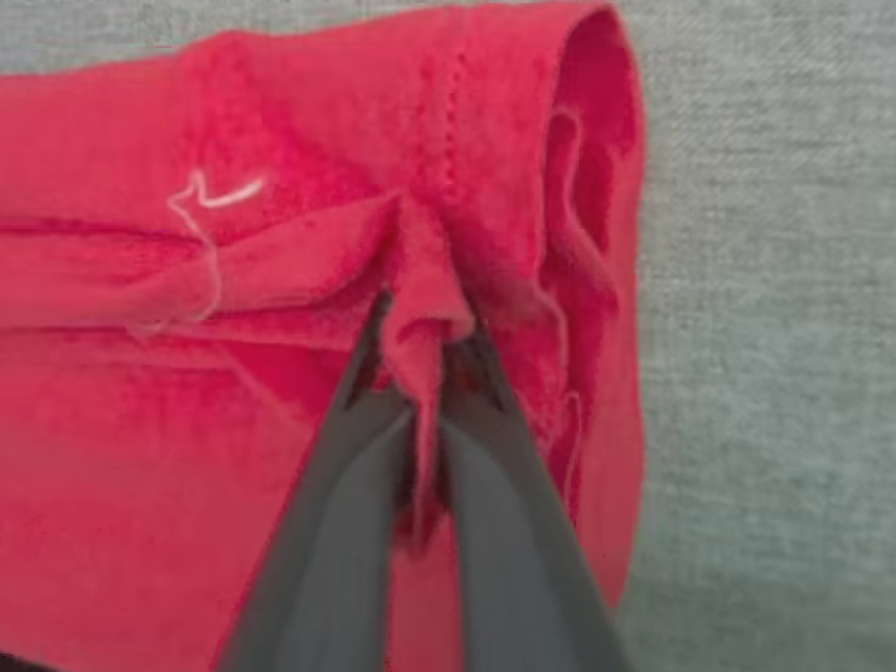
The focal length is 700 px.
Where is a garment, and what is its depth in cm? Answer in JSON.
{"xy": [79, 252], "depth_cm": 12.6}
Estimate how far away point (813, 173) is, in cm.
9.0
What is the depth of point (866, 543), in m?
0.090
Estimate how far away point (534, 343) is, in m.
0.099
